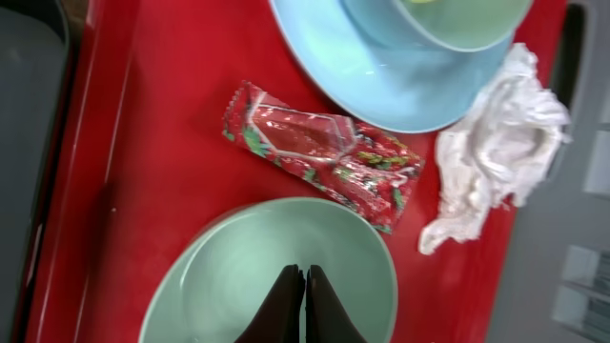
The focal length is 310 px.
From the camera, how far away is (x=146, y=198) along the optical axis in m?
0.148

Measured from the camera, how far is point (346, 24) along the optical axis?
17.4 centimetres

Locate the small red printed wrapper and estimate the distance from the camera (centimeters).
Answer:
(323, 152), 17.6 centimeters

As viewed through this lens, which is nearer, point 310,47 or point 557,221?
point 310,47

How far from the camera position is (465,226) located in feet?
0.732

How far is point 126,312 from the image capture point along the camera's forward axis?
5.89 inches

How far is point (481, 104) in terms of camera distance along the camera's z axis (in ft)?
0.649

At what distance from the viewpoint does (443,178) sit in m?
0.218

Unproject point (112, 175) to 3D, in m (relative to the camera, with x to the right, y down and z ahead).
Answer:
(-0.088, 0.001, 0.141)

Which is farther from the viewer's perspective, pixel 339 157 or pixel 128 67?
pixel 339 157

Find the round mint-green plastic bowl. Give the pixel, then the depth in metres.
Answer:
(237, 276), 0.160 metres

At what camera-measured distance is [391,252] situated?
21.7cm

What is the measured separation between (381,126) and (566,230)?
0.565ft

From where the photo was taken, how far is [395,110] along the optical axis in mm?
192

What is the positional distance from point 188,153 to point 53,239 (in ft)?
0.220

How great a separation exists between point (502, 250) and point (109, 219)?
0.914 ft

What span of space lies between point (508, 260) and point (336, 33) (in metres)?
0.228

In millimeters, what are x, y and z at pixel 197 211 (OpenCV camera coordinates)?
(-55, 20, 159)

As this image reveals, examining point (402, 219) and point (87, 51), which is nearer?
point (87, 51)
